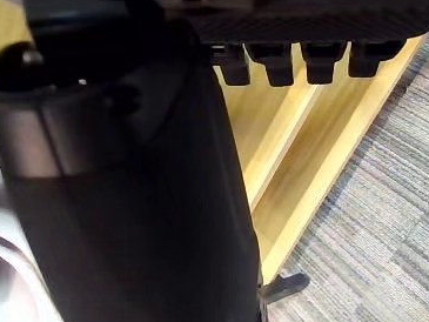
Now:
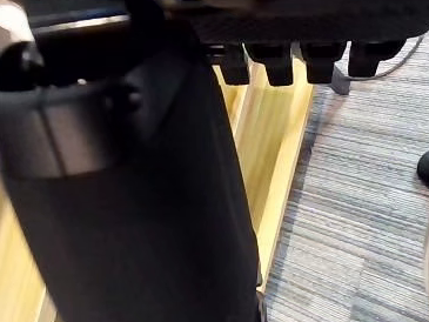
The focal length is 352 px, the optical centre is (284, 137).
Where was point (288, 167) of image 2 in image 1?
[375, 103]
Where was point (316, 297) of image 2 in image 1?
[363, 231]
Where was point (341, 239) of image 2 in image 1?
[407, 186]
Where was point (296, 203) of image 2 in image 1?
[372, 140]
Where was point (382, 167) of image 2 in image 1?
out of view
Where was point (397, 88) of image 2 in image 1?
out of view
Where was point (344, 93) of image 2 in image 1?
out of view
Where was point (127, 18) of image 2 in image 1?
on the gripper
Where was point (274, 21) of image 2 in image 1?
on the gripper
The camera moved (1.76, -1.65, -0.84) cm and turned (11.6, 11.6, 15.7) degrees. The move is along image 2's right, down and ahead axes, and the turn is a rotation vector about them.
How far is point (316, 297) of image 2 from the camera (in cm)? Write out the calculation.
Match in image 1: (363, 231)
Lens distortion: small
Corrected for the turn = (363, 231) rotated by (-11.6, -11.6, -15.7) degrees = (327, 291)
Shift in x = 327 - 316 = 11 px
Pixels from centre = 327 - 284 = 43 px
Depth = (focal length × move right - pixels from centre × move ahead) / shift = (352 × 1.76 - 43 × (-0.84)) / 11 = (619.52 - (-36.12)) / 11 = 655.64 / 11 = 59.6 cm
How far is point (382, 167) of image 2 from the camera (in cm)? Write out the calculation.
Match in image 1: out of view, so can't triangulate
Estimated depth ≈ 59.0 cm
